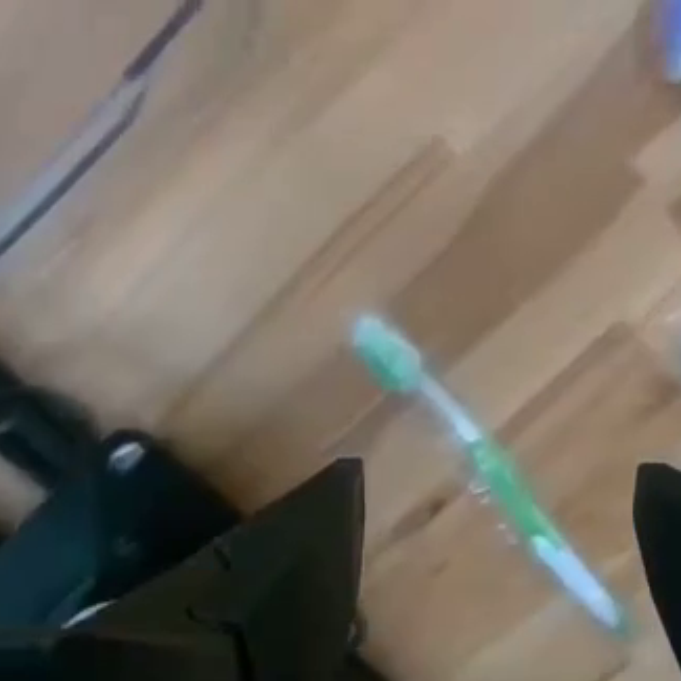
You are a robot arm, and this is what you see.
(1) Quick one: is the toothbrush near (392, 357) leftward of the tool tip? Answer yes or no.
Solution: Yes.
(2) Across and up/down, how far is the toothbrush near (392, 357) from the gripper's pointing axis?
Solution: The gripper should go 27mm to the left and 24mm down.
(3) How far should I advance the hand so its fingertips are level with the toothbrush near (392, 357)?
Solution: 151mm along the approach axis.
